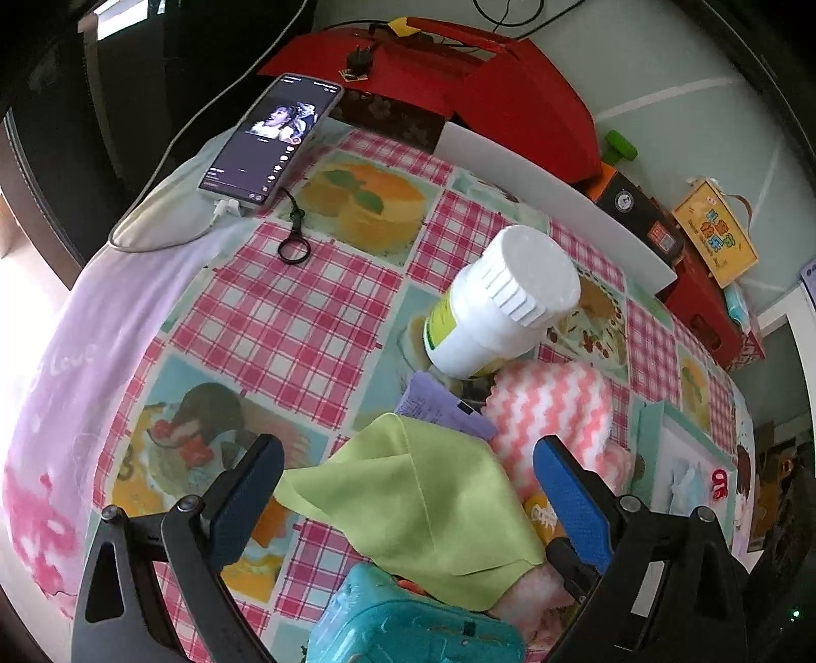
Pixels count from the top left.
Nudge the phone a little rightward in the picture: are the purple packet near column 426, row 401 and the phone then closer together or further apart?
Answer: closer together
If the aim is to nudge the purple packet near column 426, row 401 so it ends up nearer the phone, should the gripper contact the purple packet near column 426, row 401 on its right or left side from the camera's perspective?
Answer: right
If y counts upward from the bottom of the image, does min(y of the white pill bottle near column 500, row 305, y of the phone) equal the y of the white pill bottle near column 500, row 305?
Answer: yes
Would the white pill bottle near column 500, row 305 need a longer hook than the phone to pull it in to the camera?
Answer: no
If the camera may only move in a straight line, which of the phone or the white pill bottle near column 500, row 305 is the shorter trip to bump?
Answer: the white pill bottle
